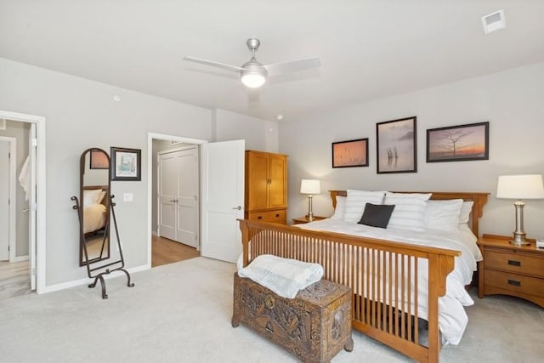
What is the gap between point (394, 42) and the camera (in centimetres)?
249

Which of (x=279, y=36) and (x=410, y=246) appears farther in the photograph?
(x=279, y=36)

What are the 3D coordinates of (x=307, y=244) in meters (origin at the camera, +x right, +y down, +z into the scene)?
(0.32, 0.58, 2.46)

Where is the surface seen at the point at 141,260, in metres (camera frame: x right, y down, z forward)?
(-1.90, 1.15, 3.91)

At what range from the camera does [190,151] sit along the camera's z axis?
17.5 ft

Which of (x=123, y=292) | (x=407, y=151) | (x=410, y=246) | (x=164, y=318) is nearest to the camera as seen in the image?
(x=410, y=246)

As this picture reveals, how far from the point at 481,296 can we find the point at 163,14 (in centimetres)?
413

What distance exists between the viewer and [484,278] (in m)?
2.94

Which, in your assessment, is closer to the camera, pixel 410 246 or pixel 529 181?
pixel 410 246

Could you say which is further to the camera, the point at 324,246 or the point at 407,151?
the point at 407,151

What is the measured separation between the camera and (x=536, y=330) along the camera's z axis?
2289mm

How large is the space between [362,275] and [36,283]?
3571 millimetres

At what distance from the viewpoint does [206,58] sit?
9.11 feet

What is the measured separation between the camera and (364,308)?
215 centimetres

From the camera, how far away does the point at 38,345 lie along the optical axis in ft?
6.91

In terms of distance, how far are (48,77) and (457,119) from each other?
505 centimetres

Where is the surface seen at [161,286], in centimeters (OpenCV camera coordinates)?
(-135, 129, 329)

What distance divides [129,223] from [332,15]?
3.56m

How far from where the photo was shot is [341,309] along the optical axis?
6.34 ft

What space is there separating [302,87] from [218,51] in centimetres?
142

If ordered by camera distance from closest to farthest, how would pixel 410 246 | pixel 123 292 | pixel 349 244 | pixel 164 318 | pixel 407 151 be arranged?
pixel 410 246 → pixel 349 244 → pixel 164 318 → pixel 123 292 → pixel 407 151

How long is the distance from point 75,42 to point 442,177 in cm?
447

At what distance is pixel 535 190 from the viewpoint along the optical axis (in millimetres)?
2674
